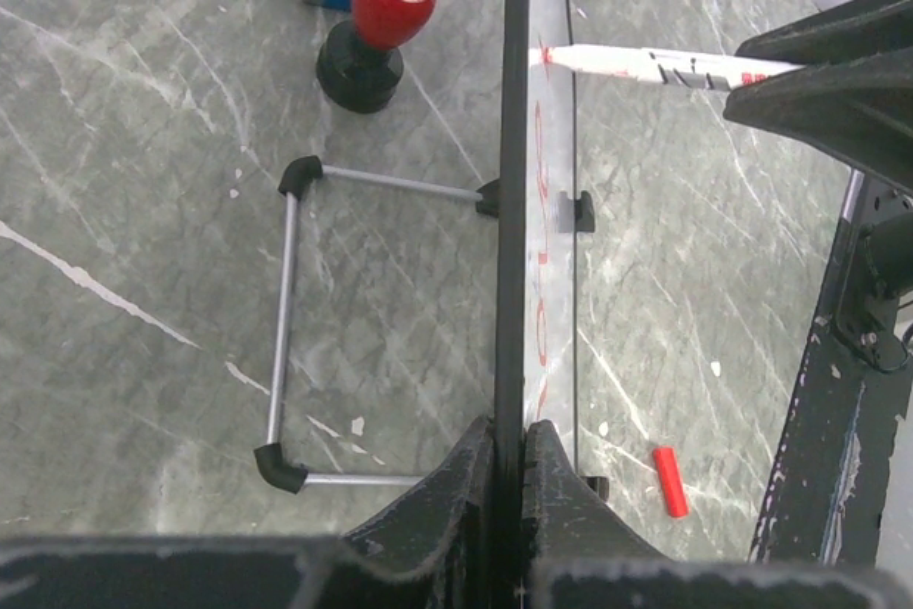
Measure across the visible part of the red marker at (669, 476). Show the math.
Actual size ≈ 4.2 cm
Endpoints: (661, 447), (680, 516)
Size in the image = √((680 - 661)² + (516 - 447)²) = 72 px
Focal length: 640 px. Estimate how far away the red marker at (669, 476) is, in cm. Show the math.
Depth = focal length × actual size / size in the image = 640 × 4.2 / 72 = 37.3 cm
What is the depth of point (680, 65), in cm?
19.2
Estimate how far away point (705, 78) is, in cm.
19.4
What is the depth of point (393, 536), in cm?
8.1
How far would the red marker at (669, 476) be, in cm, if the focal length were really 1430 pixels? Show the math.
Depth = focal length × actual size / size in the image = 1430 × 4.2 / 72 = 83.4 cm
